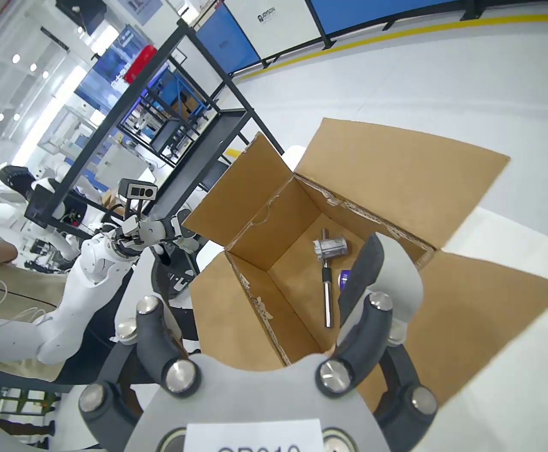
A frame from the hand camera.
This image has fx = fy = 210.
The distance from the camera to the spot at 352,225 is 41 cm.
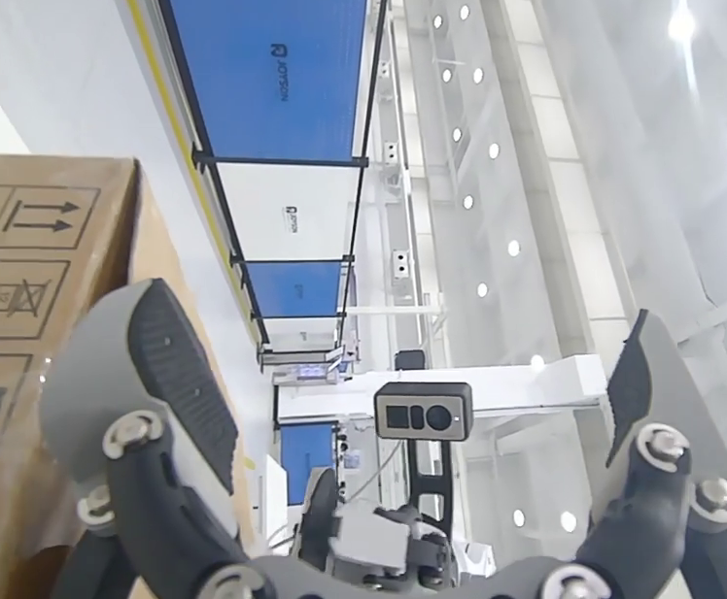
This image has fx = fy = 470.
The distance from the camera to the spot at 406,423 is 32 cm.
